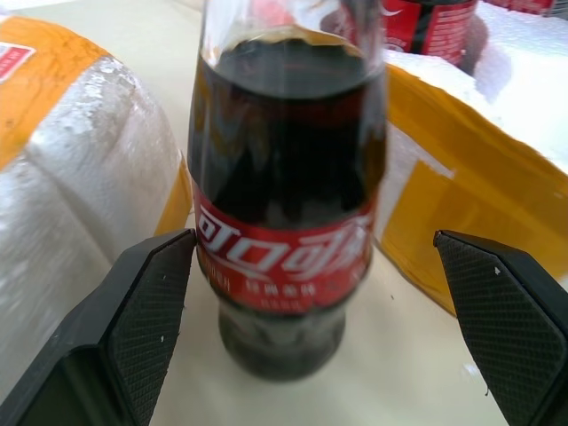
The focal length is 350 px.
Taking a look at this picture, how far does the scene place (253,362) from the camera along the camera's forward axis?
0.484 feet

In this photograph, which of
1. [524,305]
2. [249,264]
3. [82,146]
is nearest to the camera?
[524,305]

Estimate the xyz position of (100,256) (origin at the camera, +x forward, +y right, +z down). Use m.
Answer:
(0.121, -0.063, 0.014)

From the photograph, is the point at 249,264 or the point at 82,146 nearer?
the point at 249,264

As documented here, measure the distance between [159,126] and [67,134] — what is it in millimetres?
59

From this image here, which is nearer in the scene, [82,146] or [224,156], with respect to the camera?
[224,156]

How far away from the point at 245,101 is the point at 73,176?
0.224 ft

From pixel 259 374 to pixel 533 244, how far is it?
116 mm

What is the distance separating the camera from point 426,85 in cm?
12.5

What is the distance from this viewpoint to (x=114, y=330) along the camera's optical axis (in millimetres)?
59

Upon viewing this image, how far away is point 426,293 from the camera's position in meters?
0.18

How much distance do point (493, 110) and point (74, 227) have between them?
13.7cm

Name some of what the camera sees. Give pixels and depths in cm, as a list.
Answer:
- upright cola bottle [289,222]: 7.6 cm

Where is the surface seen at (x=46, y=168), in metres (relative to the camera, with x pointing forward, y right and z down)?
(0.100, -0.068, -0.014)

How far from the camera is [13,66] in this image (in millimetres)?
125

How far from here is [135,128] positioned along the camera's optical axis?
143mm

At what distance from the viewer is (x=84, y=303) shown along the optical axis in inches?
2.52

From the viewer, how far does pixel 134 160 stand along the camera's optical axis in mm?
140
